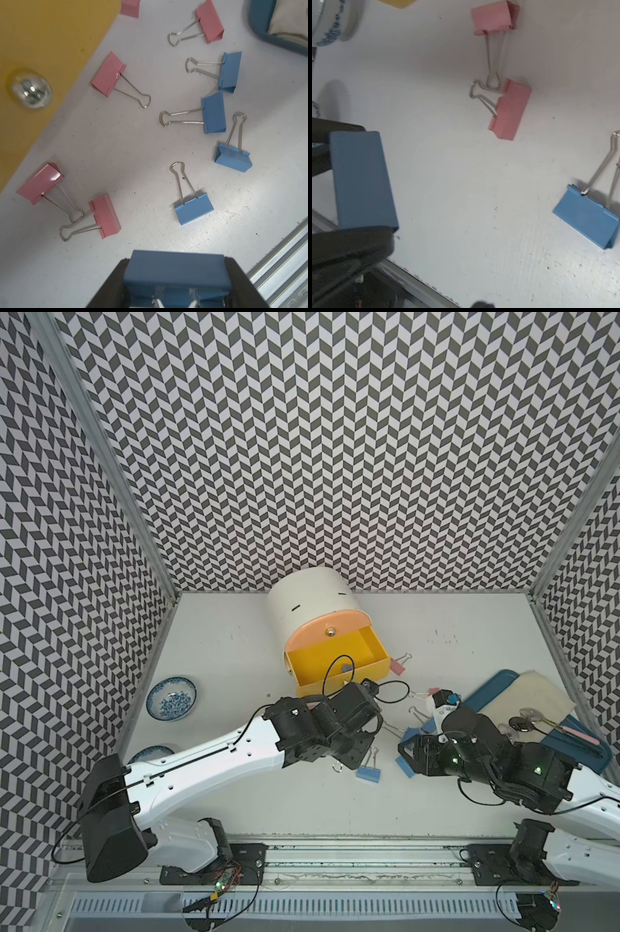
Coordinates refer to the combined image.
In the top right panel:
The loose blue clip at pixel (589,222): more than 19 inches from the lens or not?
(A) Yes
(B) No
(B)
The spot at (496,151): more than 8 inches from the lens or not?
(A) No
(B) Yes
(B)
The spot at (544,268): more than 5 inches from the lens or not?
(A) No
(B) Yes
(B)
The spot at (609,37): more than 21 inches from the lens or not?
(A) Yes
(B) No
(B)
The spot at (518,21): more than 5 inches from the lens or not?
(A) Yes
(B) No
(A)
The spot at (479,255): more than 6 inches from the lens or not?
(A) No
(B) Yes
(B)
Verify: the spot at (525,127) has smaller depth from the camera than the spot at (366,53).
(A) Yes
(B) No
(A)
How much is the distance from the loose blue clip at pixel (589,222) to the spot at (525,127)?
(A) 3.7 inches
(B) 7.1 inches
(A)
